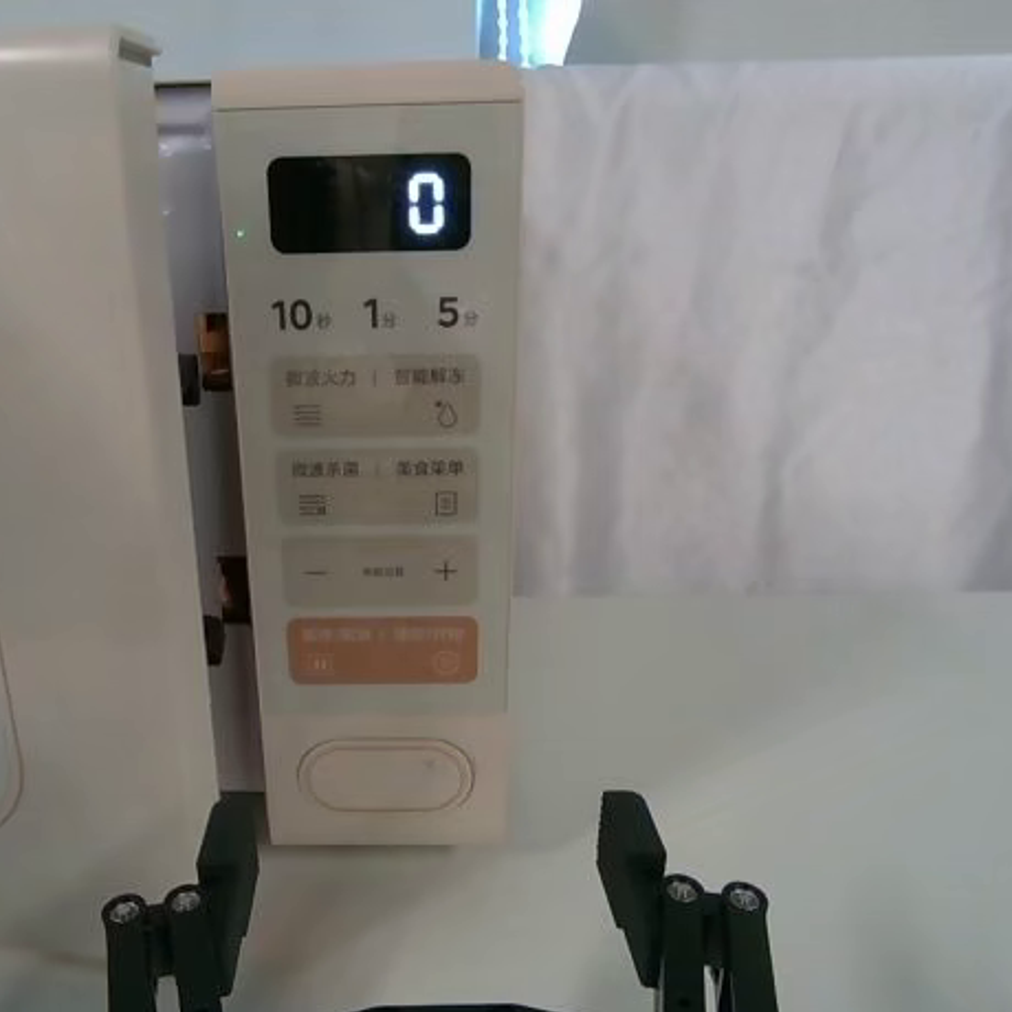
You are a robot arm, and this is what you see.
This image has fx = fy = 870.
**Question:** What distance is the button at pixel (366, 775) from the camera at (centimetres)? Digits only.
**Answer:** 28.5

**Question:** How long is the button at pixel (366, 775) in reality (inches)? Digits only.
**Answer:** 2.2

